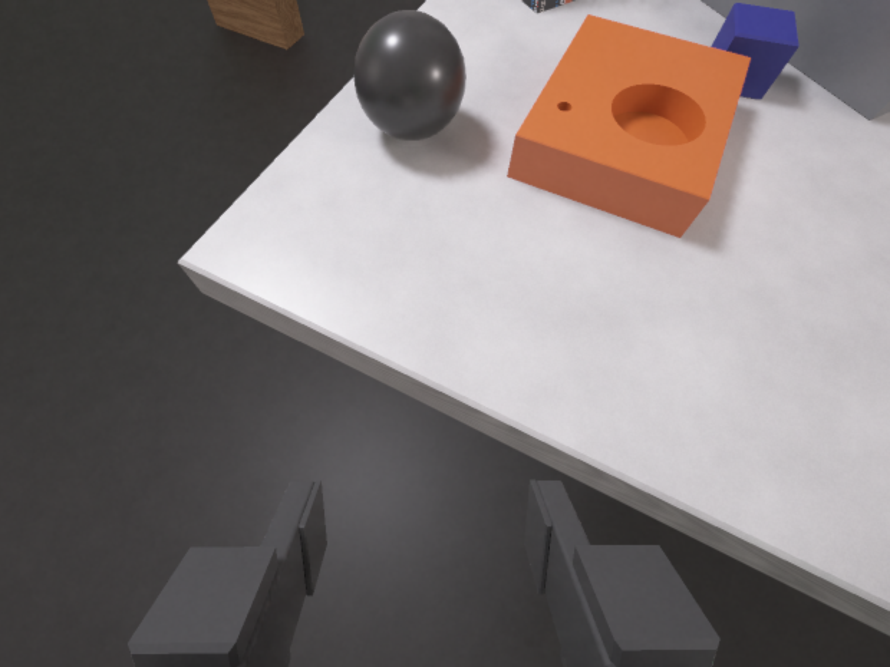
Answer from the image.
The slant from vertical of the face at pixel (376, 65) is 39 deg.
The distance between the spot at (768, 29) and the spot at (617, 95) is 97 mm.
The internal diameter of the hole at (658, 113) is 46 mm.
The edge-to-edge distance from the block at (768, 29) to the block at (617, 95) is 5 mm.
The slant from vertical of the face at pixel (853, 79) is 0 deg.
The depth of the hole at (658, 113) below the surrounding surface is 16 mm.
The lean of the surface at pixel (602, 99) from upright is 90 deg.
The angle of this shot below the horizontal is 62 deg.
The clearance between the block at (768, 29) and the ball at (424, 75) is 149 mm.
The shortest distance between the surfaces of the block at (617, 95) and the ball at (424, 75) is 34 mm.
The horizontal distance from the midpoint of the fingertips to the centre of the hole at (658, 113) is 219 mm.
